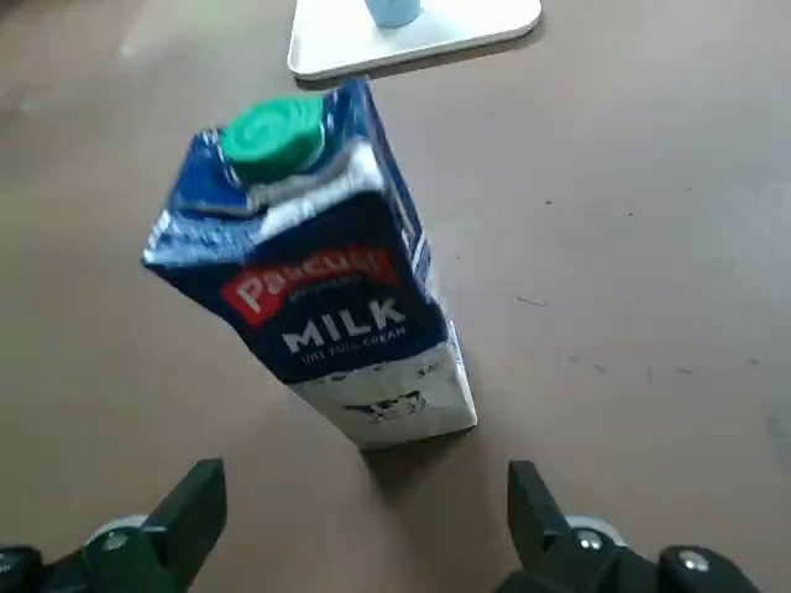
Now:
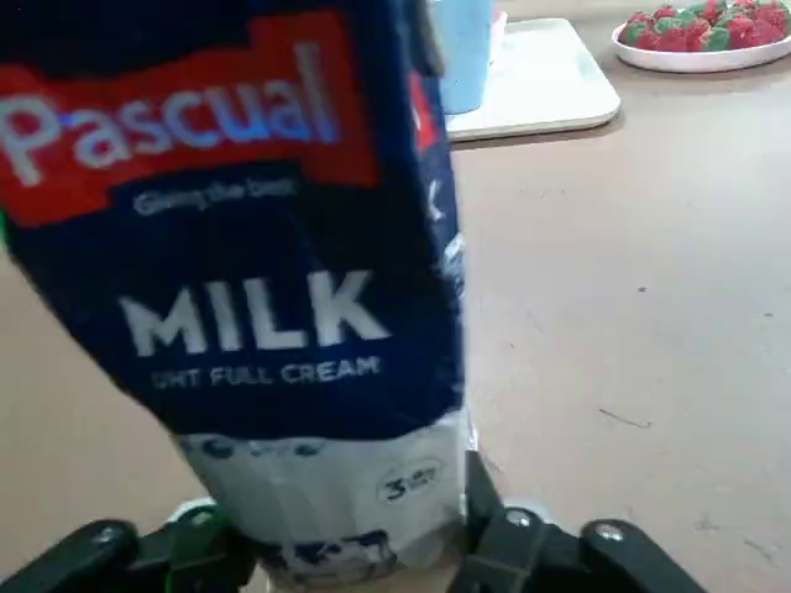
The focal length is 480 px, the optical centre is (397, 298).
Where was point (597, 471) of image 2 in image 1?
[514, 336]
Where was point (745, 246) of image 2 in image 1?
[626, 156]
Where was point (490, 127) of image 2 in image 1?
[430, 45]
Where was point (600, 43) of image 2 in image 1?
out of view
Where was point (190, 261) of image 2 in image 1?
[310, 312]
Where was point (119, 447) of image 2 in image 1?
[200, 364]
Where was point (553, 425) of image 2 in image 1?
[487, 311]
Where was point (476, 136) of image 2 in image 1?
[418, 54]
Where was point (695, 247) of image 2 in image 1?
[590, 160]
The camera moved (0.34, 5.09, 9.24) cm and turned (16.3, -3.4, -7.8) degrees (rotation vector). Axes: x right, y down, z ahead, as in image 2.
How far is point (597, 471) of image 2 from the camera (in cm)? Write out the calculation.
In image 1: (514, 336)
Lens distortion: small
Corrected for the turn = (514, 336) rotated by (-16.3, 3.4, 7.8) degrees = (538, 502)
Parallax in x = 538 - 597 = -59 px
Pixels from centre = 538 - 397 = 141 px
Depth = (focal length * move right - pixels from centre * move ahead) / parallax = (480 * 0.34 - 141 * 9.24) / (-59) = (163.2 - 1302.84) / (-59) = -1139.64 / (-59) = 19.3 cm
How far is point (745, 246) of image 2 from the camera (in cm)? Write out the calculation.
In image 1: (626, 156)
Lens distortion: small
Corrected for the turn = (626, 156) rotated by (-16.3, 3.4, 7.8) degrees = (662, 328)
Parallax in x = 662 - 745 = -83 px
Pixels from centre = 662 - 397 = 265 px
Depth = (focal length * move right - pixels from centre * move ahead) / parallax = (480 * 0.34 - 265 * 9.24) / (-83) = (163.2 - 2448.6) / (-83) = -2285.4 / (-83) = 27.5 cm
